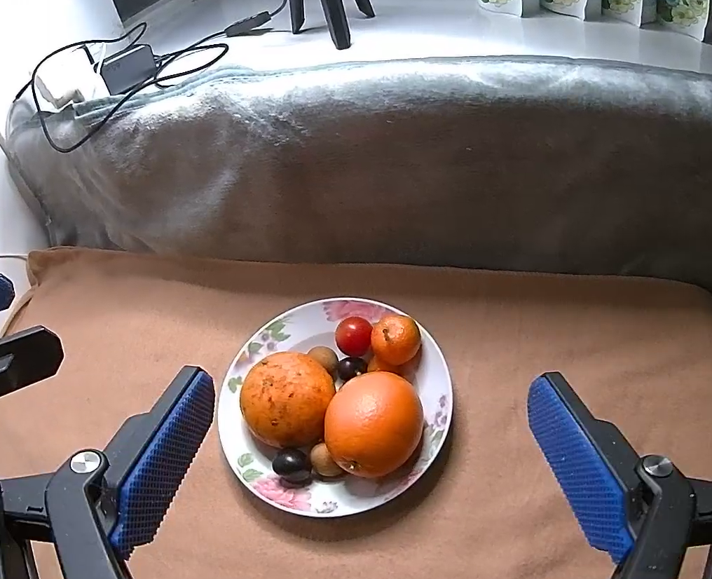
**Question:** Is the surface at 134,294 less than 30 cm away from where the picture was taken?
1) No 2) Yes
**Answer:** 1

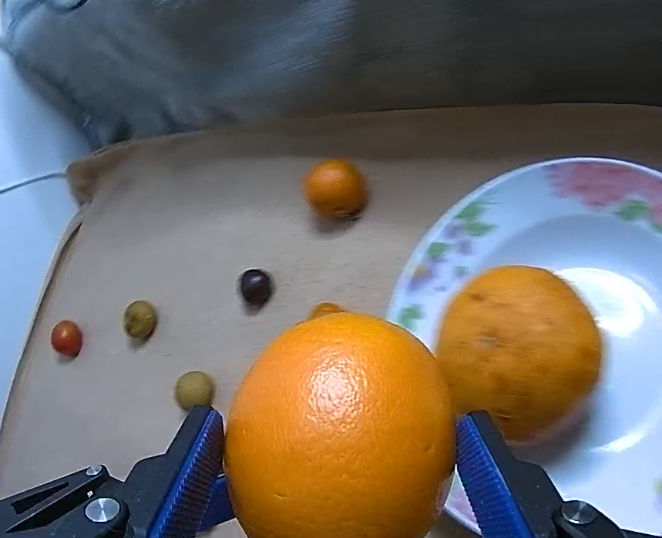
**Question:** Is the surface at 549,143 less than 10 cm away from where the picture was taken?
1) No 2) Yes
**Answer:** 1

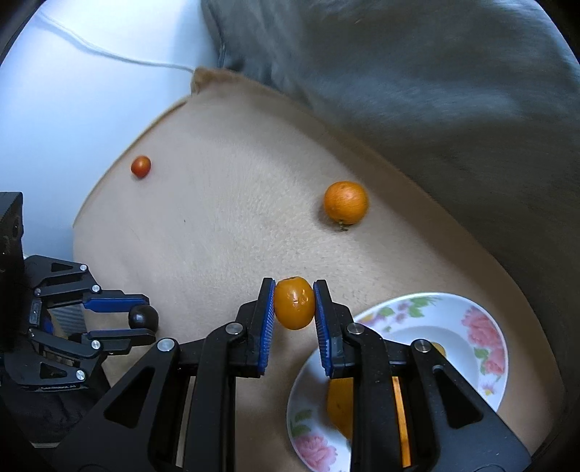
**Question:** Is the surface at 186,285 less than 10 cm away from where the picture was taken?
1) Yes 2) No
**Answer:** 2

